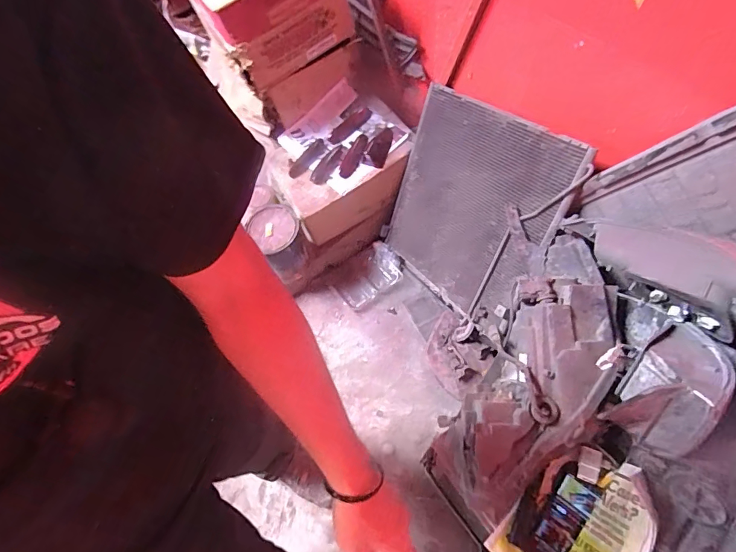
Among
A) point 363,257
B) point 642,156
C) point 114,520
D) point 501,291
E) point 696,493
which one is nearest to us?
point 114,520

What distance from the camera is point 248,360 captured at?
1.282ft

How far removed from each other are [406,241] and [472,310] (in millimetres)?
341

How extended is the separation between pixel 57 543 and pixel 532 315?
74.3 cm

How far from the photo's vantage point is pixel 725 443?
0.666 meters

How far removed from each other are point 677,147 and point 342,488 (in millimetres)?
803

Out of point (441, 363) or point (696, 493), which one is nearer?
point (696, 493)

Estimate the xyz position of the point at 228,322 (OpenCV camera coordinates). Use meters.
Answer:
(-0.120, 0.040, 0.371)

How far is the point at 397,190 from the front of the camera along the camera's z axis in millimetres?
1437

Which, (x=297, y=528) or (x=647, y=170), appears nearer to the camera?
(x=647, y=170)

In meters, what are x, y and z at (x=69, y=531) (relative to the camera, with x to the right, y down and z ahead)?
(-0.266, 0.228, 0.386)

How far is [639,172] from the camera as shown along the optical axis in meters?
0.836

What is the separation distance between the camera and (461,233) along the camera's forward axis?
1199 millimetres

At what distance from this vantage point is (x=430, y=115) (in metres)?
1.252

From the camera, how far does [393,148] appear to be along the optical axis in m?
1.350

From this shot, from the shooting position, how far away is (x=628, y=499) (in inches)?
28.90

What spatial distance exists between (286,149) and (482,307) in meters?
0.797

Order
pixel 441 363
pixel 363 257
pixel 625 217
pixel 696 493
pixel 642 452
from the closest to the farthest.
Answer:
pixel 696 493
pixel 642 452
pixel 625 217
pixel 441 363
pixel 363 257

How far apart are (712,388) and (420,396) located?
0.778 meters

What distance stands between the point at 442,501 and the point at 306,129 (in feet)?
3.848

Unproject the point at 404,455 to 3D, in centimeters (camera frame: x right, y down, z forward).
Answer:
(10.1, 49.6, 119.3)

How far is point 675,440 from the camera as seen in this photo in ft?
2.105

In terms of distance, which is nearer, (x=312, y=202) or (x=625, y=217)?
(x=625, y=217)
